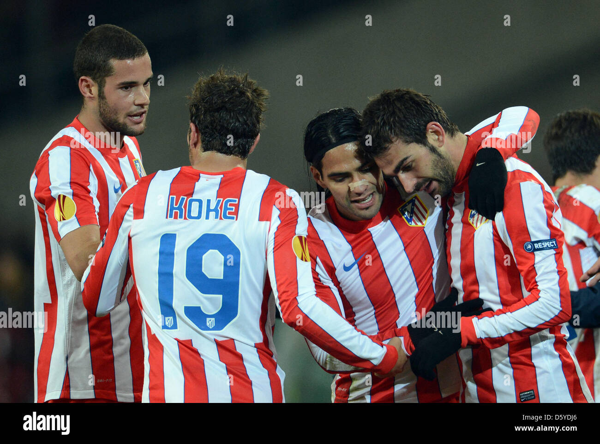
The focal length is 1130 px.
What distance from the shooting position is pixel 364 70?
7.41 m

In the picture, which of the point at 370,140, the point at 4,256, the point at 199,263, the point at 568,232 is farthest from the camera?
the point at 4,256

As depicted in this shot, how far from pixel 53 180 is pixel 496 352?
1.69 metres

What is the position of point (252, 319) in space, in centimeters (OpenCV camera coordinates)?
(-15, 30, 346)

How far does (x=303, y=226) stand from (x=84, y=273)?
75cm

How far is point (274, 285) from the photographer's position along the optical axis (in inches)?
133

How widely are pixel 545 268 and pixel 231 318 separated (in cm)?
103

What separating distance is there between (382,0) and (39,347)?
413 cm

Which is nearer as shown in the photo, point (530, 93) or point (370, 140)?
point (370, 140)

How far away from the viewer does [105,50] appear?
441 centimetres

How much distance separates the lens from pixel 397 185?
4.47 metres

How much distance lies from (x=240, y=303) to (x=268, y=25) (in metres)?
4.57

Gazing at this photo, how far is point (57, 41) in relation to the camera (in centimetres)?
735

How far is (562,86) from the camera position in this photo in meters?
8.26

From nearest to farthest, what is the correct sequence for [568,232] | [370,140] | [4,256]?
[370,140] < [568,232] < [4,256]

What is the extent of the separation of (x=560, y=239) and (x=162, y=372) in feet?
4.45

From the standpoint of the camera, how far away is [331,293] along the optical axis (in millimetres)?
4184

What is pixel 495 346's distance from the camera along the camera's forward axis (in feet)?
12.6

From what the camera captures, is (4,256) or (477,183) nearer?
(477,183)

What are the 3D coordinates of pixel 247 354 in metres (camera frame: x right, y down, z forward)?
(-0.16, 0.41, 3.45)

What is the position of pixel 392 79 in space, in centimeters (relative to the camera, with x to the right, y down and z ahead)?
(60, -93, 735)

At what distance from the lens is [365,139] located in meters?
4.23

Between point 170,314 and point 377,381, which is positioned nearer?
point 170,314
